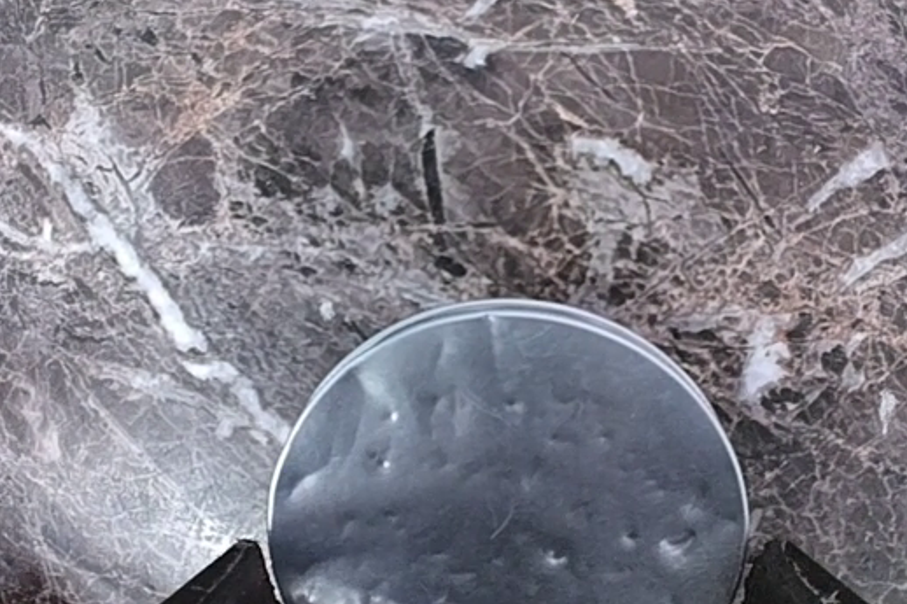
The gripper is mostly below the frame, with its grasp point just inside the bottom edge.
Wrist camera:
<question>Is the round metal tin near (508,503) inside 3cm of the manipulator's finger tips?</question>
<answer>Yes</answer>
